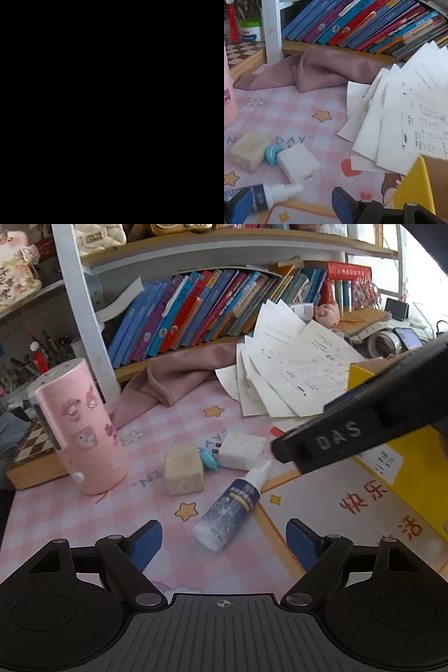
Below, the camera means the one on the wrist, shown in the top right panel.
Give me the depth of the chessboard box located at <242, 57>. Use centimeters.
The chessboard box located at <242, 57> has a depth from the camera of 47 cm.

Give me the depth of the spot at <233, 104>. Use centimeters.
The spot at <233, 104> has a depth from the camera of 34 cm.

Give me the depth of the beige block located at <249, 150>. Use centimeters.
The beige block located at <249, 150> has a depth from the camera of 27 cm.

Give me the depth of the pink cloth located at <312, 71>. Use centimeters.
The pink cloth located at <312, 71> has a depth from the camera of 47 cm.

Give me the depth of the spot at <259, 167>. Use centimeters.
The spot at <259, 167> has a depth from the camera of 28 cm.

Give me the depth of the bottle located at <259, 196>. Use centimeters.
The bottle located at <259, 196> has a depth from the camera of 21 cm.

